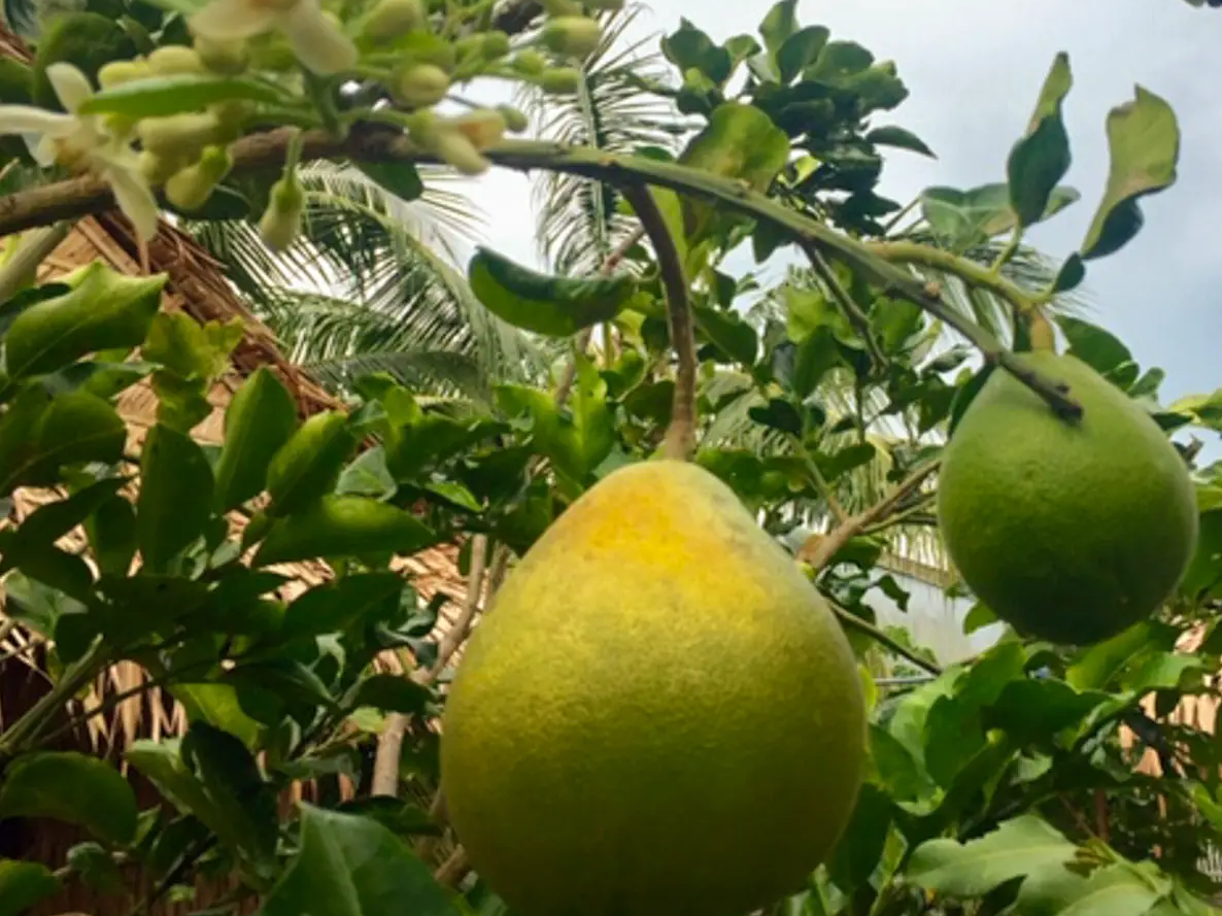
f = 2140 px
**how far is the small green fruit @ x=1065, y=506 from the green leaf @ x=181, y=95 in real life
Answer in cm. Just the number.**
34.9

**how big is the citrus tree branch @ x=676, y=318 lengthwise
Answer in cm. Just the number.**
9.8

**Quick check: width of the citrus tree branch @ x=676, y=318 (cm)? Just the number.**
0.8

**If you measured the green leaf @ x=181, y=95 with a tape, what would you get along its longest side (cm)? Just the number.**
6.3

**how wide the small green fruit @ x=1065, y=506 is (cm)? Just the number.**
9.2

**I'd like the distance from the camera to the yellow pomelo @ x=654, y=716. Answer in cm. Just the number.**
66.7

